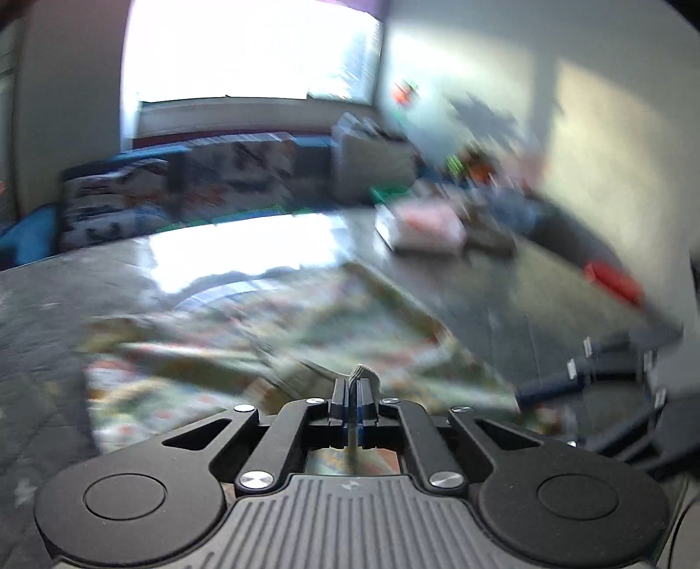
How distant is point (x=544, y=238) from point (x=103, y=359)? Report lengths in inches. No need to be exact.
~77 in
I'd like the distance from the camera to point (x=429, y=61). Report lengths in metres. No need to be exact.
1.95 m from the camera.
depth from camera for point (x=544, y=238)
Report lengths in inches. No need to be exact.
The depth is 63 in.
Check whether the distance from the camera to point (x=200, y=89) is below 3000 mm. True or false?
true
